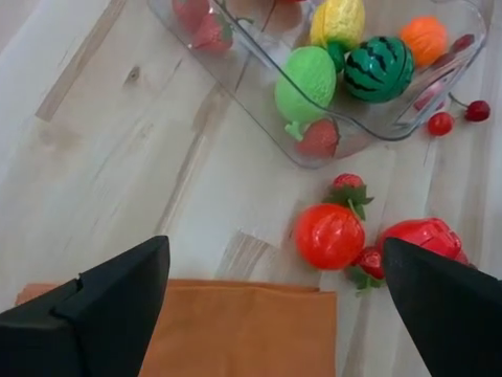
From the camera's view, which way, left or right, would the small strawberry at column 317, row 146 need to slide to meet the gripper?
Left
In a NumPy image array indexed as img[row, col] with row 0 at the top, is the row index of the bright green toy fruit at column 310, row 66 larger than that of the small strawberry at column 317, row 146?
No
